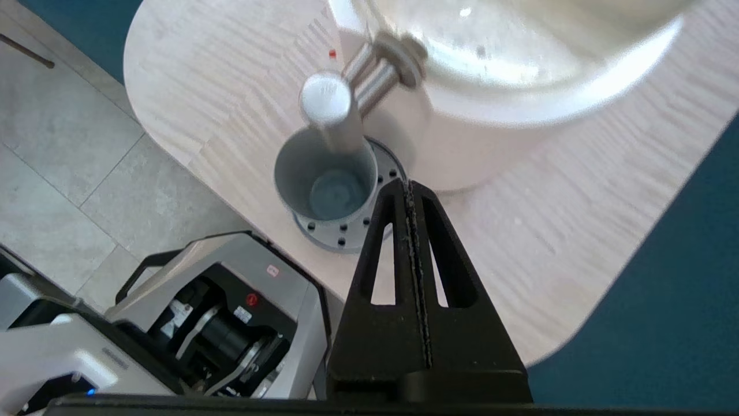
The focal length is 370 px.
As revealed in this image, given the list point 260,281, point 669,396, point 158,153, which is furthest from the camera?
point 158,153

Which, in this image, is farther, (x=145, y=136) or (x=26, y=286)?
(x=145, y=136)

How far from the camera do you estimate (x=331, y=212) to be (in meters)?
0.372

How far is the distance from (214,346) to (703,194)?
3.767 ft

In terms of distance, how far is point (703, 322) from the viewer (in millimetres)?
684

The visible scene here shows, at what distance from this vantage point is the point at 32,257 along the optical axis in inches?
50.35

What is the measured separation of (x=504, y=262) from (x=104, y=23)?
0.910 m

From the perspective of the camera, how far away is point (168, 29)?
454 millimetres

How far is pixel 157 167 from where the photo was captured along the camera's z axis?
1273 mm

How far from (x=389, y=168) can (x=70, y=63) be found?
1536 mm

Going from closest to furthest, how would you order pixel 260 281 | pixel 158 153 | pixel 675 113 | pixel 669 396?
pixel 675 113 → pixel 669 396 → pixel 260 281 → pixel 158 153

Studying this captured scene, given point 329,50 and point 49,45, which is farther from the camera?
point 49,45

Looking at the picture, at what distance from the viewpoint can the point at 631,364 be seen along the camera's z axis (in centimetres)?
68.2

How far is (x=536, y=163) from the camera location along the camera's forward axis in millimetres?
428

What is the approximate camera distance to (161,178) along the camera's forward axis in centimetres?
127.0

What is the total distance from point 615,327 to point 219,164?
2.432 ft

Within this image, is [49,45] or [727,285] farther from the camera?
[49,45]

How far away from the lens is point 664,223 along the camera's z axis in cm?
70.4

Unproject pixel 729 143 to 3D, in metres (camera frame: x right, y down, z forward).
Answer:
(0.707, -0.131, 0.715)

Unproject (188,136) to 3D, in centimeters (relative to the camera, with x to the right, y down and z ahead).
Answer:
(-21.3, -8.8, 44.0)

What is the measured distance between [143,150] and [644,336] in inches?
58.80

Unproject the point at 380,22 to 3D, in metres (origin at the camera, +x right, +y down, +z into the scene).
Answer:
(0.006, -0.092, 0.180)

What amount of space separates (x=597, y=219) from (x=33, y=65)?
1.825m
